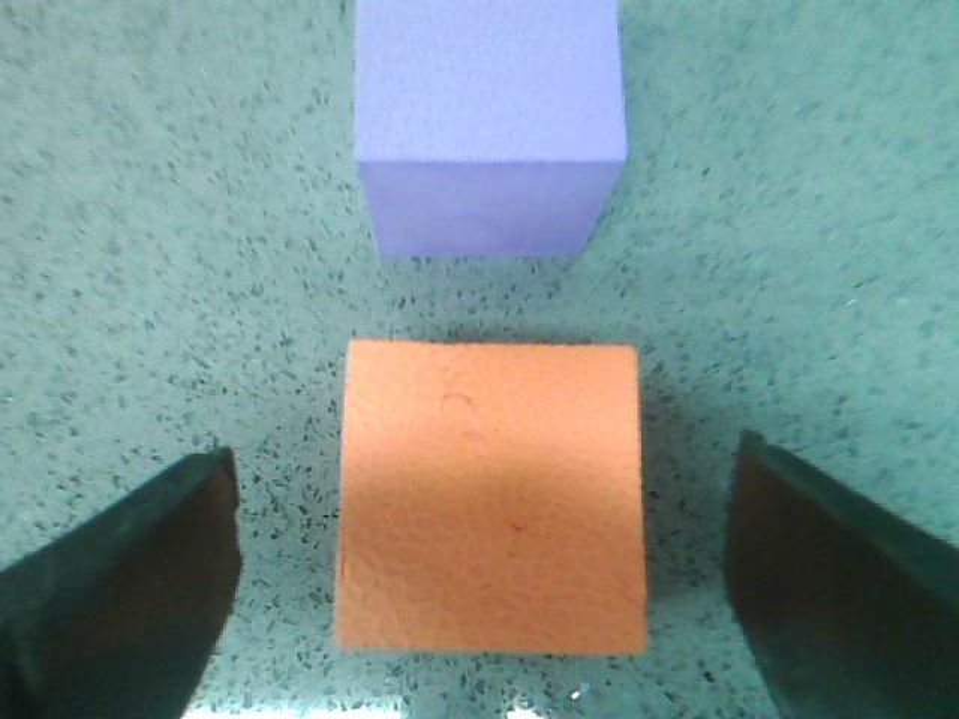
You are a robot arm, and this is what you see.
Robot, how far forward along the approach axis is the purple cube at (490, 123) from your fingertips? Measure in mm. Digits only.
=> 68
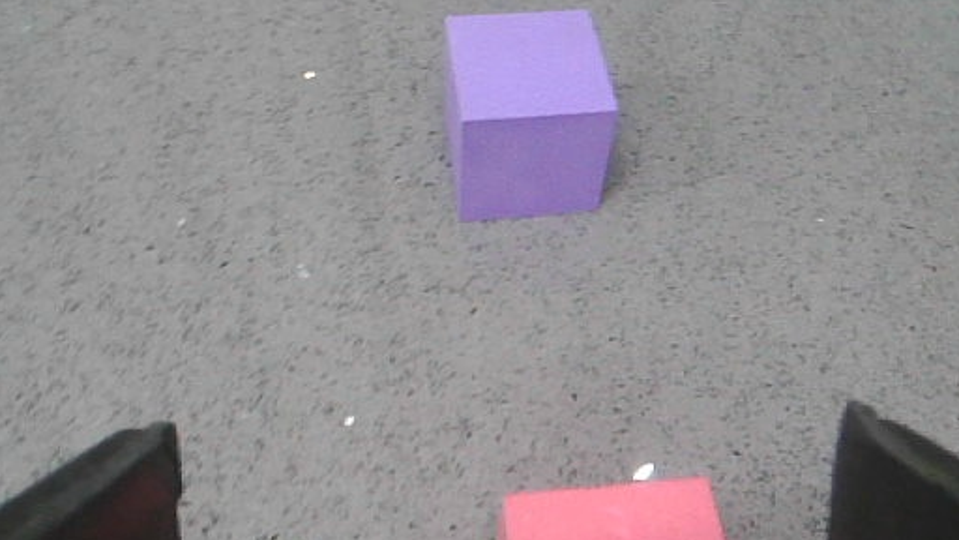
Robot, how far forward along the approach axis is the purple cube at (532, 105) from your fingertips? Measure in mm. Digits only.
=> 247
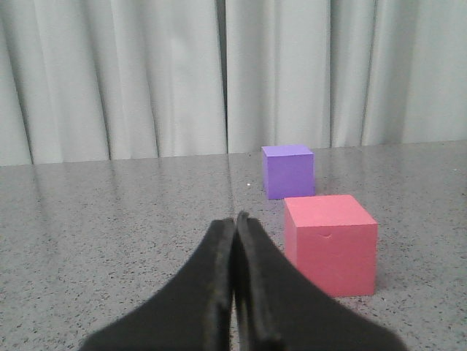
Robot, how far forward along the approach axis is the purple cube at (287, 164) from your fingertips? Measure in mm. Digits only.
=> 336
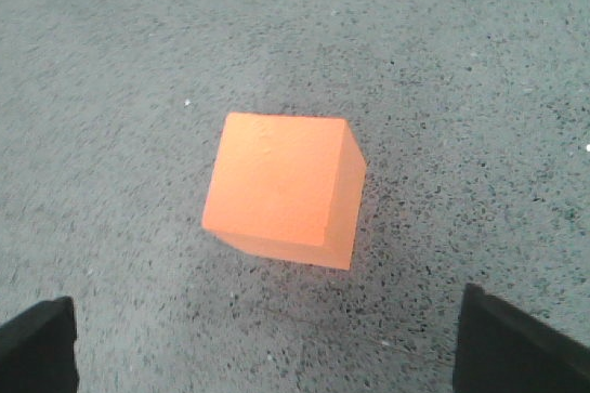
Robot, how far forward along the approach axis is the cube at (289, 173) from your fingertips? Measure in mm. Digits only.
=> 127
